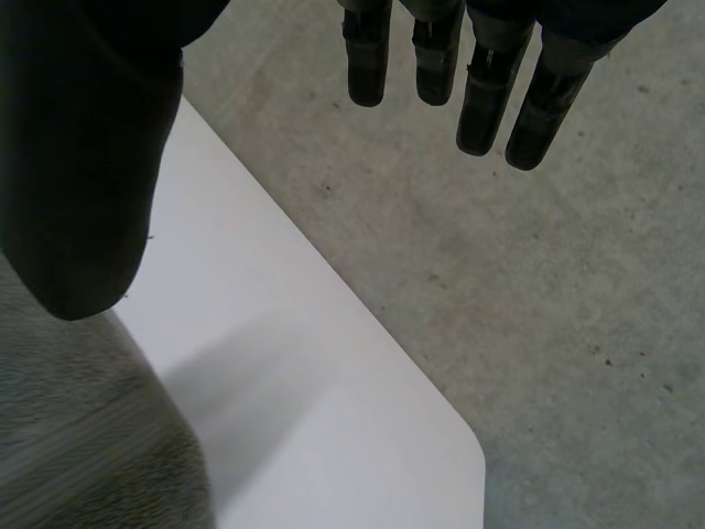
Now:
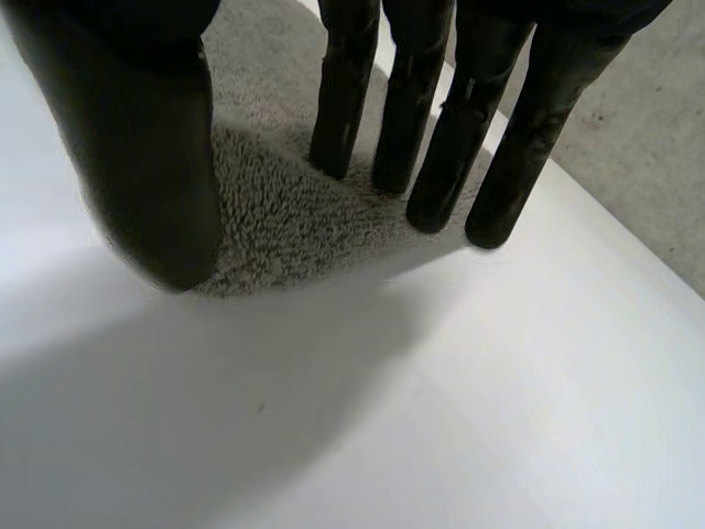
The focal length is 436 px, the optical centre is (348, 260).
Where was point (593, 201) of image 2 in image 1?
[320, 262]
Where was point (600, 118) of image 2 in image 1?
[328, 188]
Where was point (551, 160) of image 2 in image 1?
[289, 221]
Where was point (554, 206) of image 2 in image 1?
[262, 272]
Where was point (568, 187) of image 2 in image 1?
[295, 250]
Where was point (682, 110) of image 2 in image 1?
[385, 191]
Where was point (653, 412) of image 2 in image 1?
[286, 478]
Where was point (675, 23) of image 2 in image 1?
[377, 118]
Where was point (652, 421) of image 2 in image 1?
[280, 488]
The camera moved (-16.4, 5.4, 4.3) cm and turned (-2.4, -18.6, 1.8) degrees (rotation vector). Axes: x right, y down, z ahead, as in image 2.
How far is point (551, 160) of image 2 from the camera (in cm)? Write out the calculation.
Match in image 1: (289, 221)
Lens distortion: small
With the camera's turn undone = (289, 221) rotated by (2.4, 18.6, -1.8) degrees = (430, 202)
Parallax in x = 430 - 551 = -121 px
Pixels from centre = 430 - 348 = 82 px
Depth = (focal length · move right - pixels from centre · move ahead) / parallax = (436 · (-16.4) - 82 · 4.3) / (-121) = (-7150.4 - 352.6) / (-121) = -7503 / (-121) = 62.0 cm
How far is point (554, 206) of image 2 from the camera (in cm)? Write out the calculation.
Match in image 1: (262, 272)
Lens distortion: small
With the camera's turn undone = (262, 272) rotated by (2.4, 18.6, -1.8) degrees = (405, 254)
Parallax in x = 405 - 554 = -149 px
Pixels from centre = 405 - 348 = 57 px
Depth = (focal length · move right - pixels from centre · move ahead) / parallax = (436 · (-16.4) - 57 · 4.3) / (-149) = (-7150.4 - 245.1) / (-149) = -7395.5 / (-149) = 49.6 cm
